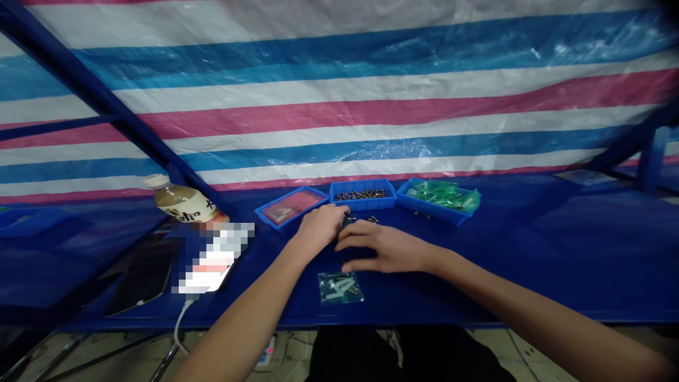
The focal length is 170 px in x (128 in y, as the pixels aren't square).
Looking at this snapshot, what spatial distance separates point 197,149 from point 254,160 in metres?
0.138

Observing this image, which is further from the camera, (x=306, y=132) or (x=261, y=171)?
(x=261, y=171)

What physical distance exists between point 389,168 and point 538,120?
1.189 ft

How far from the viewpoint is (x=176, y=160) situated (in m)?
0.436

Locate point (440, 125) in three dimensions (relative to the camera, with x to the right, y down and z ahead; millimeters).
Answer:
(275, -238, 448)

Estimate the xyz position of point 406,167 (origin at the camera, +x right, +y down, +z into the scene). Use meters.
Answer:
(0.205, -0.100, 0.500)

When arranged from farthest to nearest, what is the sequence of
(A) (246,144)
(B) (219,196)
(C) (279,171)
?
(B) (219,196), (C) (279,171), (A) (246,144)

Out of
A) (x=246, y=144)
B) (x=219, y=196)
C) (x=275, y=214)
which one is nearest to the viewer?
(x=275, y=214)

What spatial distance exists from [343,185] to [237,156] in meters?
0.325

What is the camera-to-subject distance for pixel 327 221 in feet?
0.926

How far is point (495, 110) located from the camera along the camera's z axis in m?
0.398

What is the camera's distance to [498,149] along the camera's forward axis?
0.453 meters

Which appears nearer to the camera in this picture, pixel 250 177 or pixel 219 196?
pixel 250 177

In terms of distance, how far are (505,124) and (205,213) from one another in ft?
2.467

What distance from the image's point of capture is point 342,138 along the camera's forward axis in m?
0.468

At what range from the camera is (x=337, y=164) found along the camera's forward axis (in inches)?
19.69

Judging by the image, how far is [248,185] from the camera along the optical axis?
0.526 m

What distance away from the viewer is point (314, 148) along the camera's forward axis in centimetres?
49.1

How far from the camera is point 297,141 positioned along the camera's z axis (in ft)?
1.525

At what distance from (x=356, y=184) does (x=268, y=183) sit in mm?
284

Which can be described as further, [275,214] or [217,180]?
[217,180]

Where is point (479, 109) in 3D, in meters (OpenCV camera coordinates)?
(0.331, -0.257, 0.390)

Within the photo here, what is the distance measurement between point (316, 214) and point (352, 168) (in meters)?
0.266
